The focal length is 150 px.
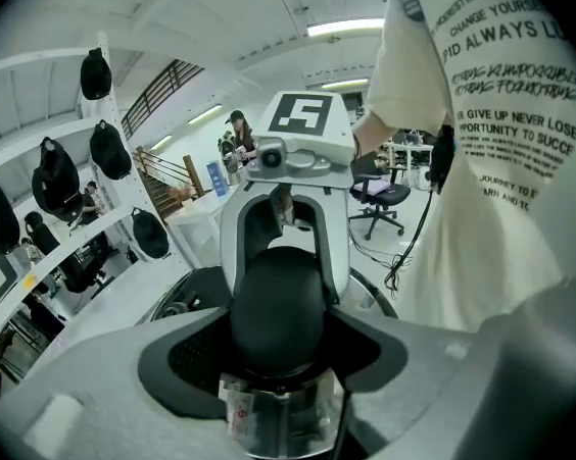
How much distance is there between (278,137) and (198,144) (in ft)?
16.919

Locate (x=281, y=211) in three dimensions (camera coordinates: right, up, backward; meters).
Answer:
(-0.007, 0.021, -0.171)

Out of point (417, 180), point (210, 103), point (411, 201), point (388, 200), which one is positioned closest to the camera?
point (388, 200)

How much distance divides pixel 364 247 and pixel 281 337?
1.586 metres

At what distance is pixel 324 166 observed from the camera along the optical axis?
13.1 centimetres

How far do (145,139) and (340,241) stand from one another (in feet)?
20.828

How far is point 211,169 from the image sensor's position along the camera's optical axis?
1.246 m

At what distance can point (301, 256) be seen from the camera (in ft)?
0.401

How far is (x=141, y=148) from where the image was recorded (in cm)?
356.4

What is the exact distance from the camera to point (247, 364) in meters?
0.072

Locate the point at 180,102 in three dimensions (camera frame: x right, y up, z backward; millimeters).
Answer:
(-2634, 3238, -2677)

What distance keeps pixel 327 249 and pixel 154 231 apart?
74.3 cm

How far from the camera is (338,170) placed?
0.449 feet

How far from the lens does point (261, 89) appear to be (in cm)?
304.7

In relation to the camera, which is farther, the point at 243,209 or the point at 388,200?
the point at 388,200

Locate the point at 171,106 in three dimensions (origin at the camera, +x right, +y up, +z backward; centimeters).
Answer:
(-290.8, 318.4, -266.4)

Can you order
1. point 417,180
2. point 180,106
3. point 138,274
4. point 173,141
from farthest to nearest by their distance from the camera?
point 173,141 → point 180,106 → point 417,180 → point 138,274

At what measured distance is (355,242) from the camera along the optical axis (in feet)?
5.065

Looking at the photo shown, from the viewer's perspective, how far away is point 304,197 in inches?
5.22

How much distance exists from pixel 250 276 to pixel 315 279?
0.156 feet

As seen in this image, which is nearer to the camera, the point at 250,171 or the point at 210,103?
the point at 250,171

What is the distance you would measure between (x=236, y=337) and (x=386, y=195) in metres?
1.681

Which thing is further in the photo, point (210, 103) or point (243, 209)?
point (210, 103)
